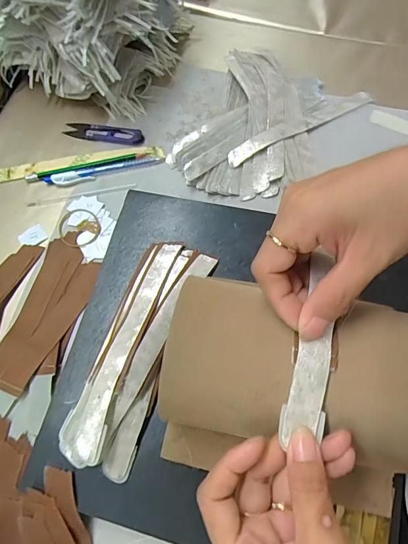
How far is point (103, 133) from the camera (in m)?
0.45
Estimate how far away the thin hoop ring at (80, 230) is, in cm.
41.5
